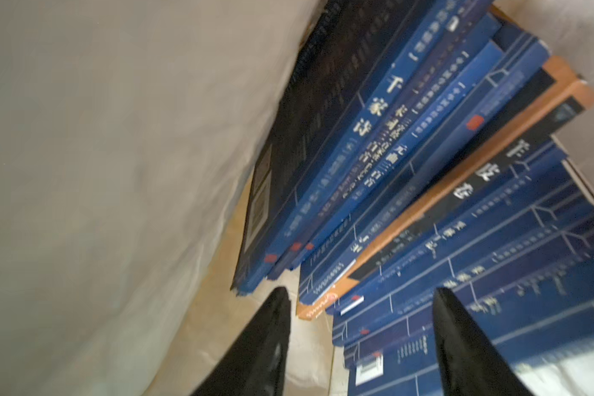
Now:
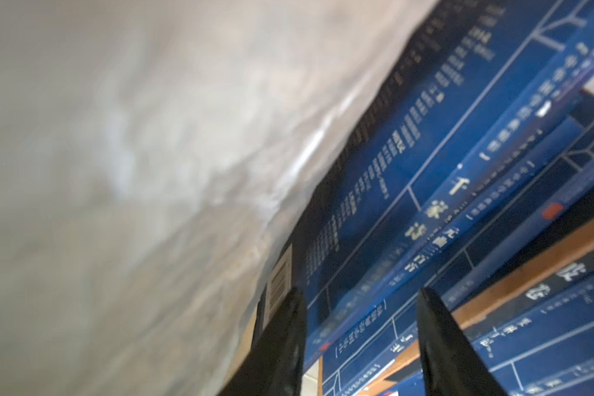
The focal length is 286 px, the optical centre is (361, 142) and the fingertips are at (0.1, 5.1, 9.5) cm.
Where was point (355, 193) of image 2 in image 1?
[321, 112]
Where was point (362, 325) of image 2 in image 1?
[332, 237]
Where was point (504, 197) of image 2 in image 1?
[442, 117]
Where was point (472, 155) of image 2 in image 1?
[403, 55]
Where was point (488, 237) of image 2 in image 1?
[427, 149]
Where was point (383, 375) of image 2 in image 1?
[347, 273]
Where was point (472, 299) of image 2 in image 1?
[414, 202]
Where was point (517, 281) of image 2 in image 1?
[447, 182]
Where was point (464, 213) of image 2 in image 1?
[410, 130]
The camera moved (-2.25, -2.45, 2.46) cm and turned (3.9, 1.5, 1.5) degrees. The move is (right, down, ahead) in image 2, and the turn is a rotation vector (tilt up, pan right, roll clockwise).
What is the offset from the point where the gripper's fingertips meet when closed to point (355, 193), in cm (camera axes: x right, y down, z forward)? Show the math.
Match in image 1: (321, 112)
Lens distortion: small, but non-square pixels can throw off triangulation
Estimated depth ≈ 12.2 cm
Right of the camera ≈ -0.3 cm
Down from the camera ≈ 2.0 cm
From the fingertips = (right, down, depth) − fingertips = (-0.3, 2.0, 12.2) − (0.1, 5.1, 9.5) = (-0.4, -3.1, 2.7) cm
If I closed now, would that point be between the fingertips? no
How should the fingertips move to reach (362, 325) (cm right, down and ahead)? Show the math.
Match in image 1: (332, 237)
Lens distortion: small
With the camera's turn undone = (332, 237) rotated by (-3.9, -1.5, -1.5) degrees = (326, 260)
Shift in y = 260 − 325 = -65 px
Pixels from centre = 260 − 142 = 118 px
Depth = (focal length × move down − pixels from centre × move ahead) / shift = (286 × (-2.45) − 118 × 2.46) / (-65) = (-700.7 − 290.28) / (-65) = -990.98 / (-65) = 15.2 cm
Right of the camera ≈ 0.0 cm
Down from the camera ≈ 9.1 cm
From the fingertips = (right, down, depth) − fingertips = (0.0, 9.1, 15.2) − (0.1, 5.1, 9.5) = (-0.1, 4.0, 5.7) cm
If I closed now, would that point be between the fingertips? no
